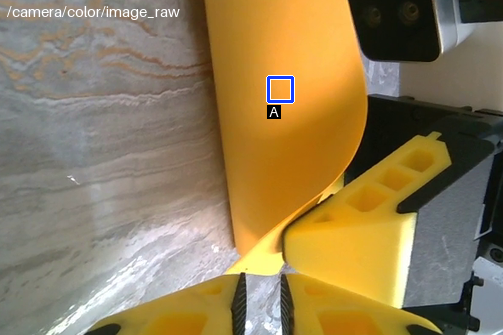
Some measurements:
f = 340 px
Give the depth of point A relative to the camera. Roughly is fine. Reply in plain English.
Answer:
Maybe 9 centimetres.
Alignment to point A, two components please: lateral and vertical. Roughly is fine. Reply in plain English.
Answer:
The move is 0 centimetres to the right and 5 centimetres up.
